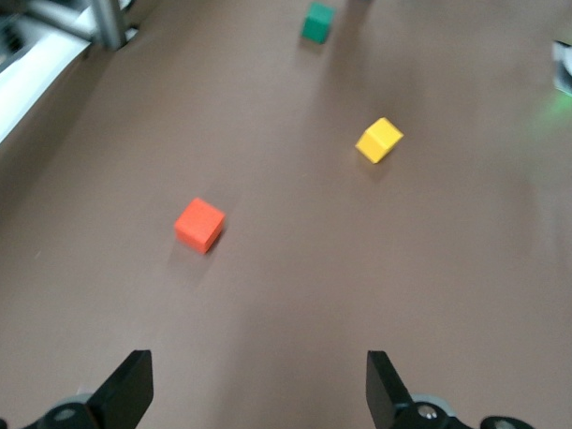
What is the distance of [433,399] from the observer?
1.680ft

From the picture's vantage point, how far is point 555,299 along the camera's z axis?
63.1 cm

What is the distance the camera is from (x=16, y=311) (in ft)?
1.45

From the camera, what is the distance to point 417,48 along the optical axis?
32.74 inches

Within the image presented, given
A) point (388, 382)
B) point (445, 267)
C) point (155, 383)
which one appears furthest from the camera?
point (445, 267)

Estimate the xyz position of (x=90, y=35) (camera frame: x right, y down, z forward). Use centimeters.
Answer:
(-33.4, -30.6, 61.6)

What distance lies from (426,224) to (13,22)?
0.73 metres

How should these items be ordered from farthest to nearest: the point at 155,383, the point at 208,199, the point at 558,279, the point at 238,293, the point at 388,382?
the point at 558,279 > the point at 208,199 > the point at 238,293 > the point at 155,383 > the point at 388,382

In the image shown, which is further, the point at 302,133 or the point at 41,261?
the point at 302,133

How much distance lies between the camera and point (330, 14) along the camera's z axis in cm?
73.0

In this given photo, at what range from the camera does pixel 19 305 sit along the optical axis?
44.4 centimetres

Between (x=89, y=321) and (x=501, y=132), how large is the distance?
841mm

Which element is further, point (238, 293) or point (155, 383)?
point (238, 293)

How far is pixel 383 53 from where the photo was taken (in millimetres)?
796

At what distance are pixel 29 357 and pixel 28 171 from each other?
257mm

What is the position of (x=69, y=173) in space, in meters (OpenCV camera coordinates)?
(-0.317, -0.060, 0.527)

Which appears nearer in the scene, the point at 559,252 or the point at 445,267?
the point at 445,267

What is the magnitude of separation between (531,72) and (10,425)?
3.896 feet

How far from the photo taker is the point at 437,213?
0.65 metres

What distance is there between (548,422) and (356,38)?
779mm

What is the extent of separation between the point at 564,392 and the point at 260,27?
0.84 meters

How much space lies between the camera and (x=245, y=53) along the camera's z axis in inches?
27.70

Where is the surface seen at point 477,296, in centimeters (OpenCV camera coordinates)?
(31.9, 13.6, 59.8)
